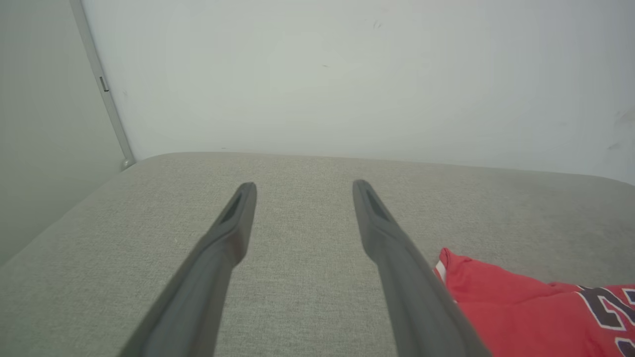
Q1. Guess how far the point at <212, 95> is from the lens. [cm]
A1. 62.8 centimeters

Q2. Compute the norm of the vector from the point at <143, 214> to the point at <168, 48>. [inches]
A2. 17.7 inches

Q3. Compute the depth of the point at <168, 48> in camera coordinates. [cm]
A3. 57.6 centimeters

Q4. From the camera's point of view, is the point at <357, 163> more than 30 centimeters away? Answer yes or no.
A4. yes

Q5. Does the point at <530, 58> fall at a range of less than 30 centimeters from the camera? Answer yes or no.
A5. no

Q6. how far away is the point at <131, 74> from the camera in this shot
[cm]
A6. 61.0 centimeters

